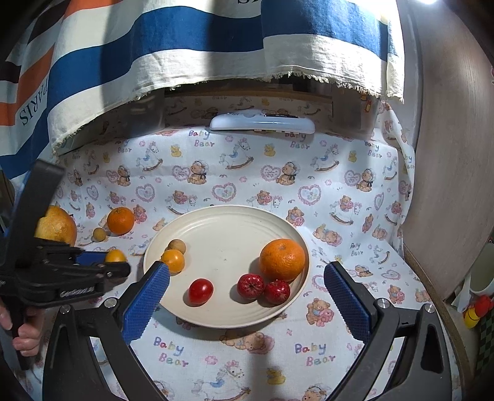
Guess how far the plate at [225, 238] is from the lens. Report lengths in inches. 10.2 inches.
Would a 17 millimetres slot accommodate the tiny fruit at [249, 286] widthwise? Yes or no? No.
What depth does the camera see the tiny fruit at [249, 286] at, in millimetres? 174 millimetres.
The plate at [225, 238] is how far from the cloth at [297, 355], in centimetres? 17.5 centimetres.
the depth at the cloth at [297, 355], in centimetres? 12.8 centimetres.
